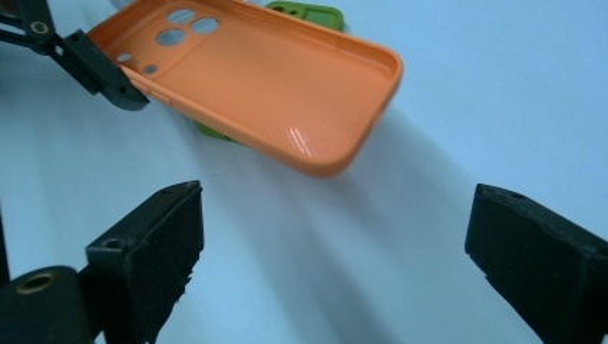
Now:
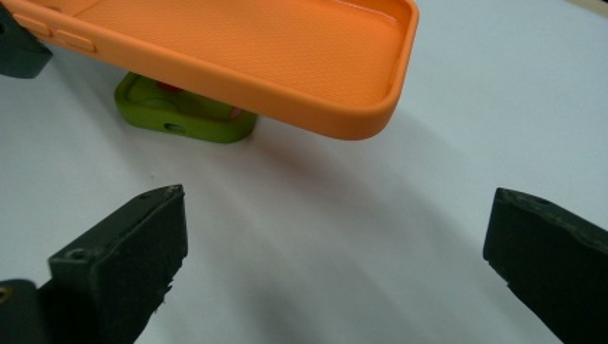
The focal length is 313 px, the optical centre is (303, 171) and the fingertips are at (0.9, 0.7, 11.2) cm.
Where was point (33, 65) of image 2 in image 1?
[139, 106]
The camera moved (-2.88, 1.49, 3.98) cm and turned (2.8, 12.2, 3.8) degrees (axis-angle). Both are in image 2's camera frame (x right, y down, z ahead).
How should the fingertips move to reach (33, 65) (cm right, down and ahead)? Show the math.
In image 1: (139, 106)
Lens distortion: small
Corrected for the turn = (139, 106) rotated by (-2.8, -12.2, -3.8) degrees = (40, 128)
Parallax in y = 128 - 65 = 63 px
Pixels from centre = 128 - 171 = -43 px
Depth = (focal length × move down - pixels from centre × move ahead) / parallax = (313 × 1.49 - (-43) × 3.98) / 63 = (466.37 - (-171.14)) / 63 = 637.51 / 63 = 10.1 cm
Right of the camera = (x - centre x) × depth / focal length = (33 - 303) × 10.1 / 313 = -8.7 cm
Down from the camera = (y - centre y) × depth / focal length = (65 - 171) × 10.1 / 313 = -3.4 cm
Offset = (right, down, depth) - fingertips = (-8.7, -3.4, 10.1) - (0.9, 0.7, 11.2) = (-9.6, -4.1, -1.1) cm
Between the fingers? no
